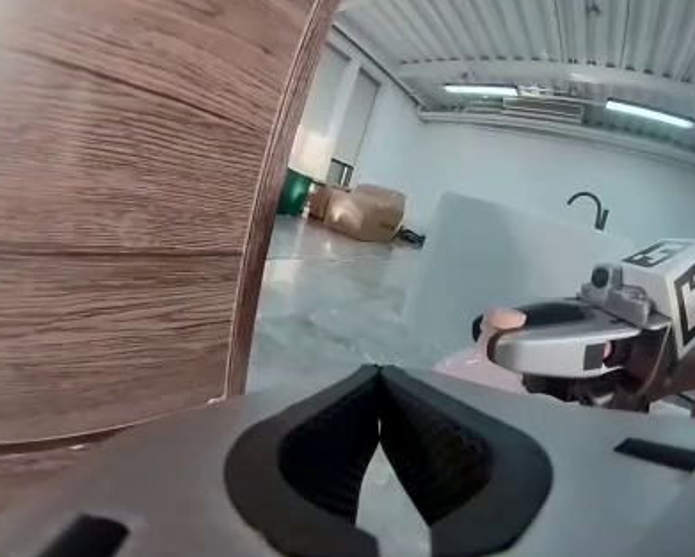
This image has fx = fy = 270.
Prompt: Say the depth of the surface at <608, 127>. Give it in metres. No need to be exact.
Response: 2.8m

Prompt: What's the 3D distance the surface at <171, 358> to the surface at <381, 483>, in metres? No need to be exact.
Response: 0.5m

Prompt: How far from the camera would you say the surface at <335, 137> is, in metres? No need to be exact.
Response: 3.8m

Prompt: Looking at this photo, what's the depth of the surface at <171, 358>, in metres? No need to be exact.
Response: 0.2m

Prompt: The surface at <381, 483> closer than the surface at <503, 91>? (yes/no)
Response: yes

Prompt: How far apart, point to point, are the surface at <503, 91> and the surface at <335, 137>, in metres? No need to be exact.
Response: 2.6m

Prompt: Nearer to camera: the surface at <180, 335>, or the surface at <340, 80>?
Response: the surface at <180, 335>

